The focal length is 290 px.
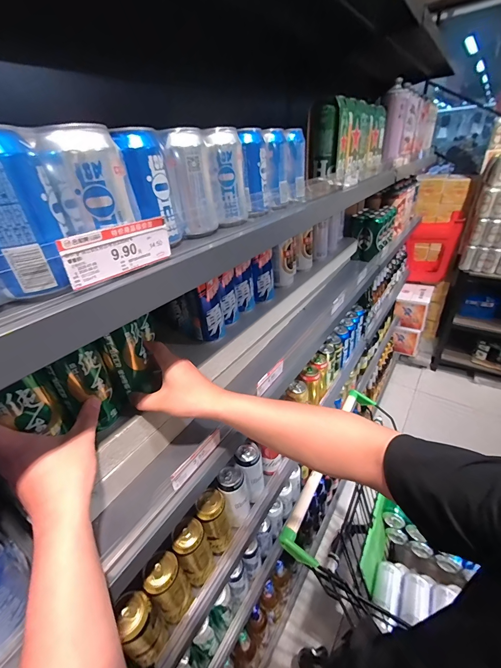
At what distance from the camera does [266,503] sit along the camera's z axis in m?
0.78

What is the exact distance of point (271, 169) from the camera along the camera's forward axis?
46.2cm

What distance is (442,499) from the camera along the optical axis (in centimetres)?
29.8

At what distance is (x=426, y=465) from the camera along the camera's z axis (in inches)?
12.47

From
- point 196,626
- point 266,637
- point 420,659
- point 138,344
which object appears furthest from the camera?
point 266,637

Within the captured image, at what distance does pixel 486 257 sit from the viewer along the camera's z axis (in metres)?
2.00

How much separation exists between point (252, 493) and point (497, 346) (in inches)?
95.59

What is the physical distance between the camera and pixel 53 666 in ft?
0.74

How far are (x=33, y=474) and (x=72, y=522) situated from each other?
63 mm

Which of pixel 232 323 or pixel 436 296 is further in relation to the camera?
pixel 436 296

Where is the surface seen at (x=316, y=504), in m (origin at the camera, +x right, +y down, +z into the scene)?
(0.303, 0.779, 1.334)

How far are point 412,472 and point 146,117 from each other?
4.075ft

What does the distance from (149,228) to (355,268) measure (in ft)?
3.61

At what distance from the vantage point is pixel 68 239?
22.2 centimetres

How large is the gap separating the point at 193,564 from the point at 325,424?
44.3cm

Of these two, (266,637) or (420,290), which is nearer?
(266,637)

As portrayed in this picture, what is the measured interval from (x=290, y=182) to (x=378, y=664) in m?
0.66

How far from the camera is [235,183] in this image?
1.283ft

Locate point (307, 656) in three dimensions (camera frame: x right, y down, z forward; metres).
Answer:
(0.206, 1.179, 1.067)

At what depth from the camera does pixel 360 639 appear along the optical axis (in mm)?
418

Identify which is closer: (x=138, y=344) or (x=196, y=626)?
(x=138, y=344)

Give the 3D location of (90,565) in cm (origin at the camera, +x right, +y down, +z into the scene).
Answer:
(-14.8, 21.5, 27.1)

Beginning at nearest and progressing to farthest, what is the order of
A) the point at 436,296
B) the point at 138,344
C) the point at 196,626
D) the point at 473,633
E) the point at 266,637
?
the point at 473,633, the point at 138,344, the point at 196,626, the point at 266,637, the point at 436,296
